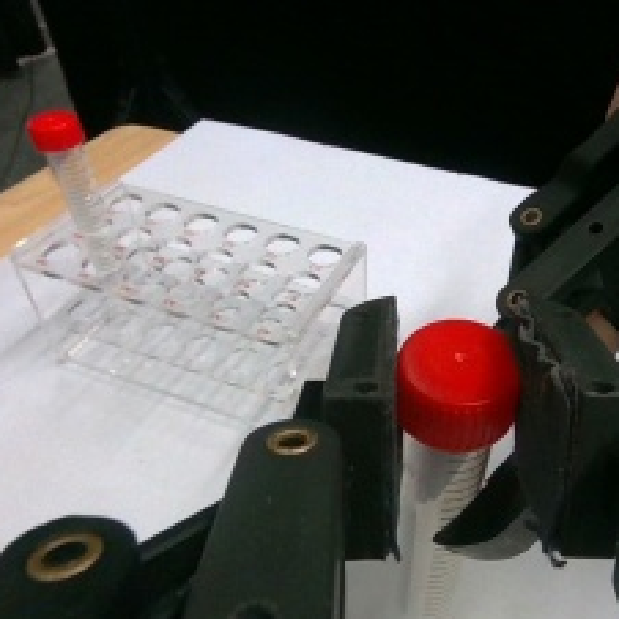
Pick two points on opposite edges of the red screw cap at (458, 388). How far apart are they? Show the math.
Physical size: about 1.9 cm
Endpoints: (458, 321), (458, 450)
Size in the image = 450 - 321 = 129 px
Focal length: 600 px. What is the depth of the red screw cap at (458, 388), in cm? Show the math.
Distance = focal length * physical size / size in the image = 600 * 1.9 / 129 = 8.8 cm
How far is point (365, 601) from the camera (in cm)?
24.2
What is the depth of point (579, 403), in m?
0.073
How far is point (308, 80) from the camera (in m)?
1.045
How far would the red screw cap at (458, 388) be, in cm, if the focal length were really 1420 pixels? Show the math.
Distance = focal length * physical size / size in the image = 1420 * 1.9 / 129 = 20.9 cm
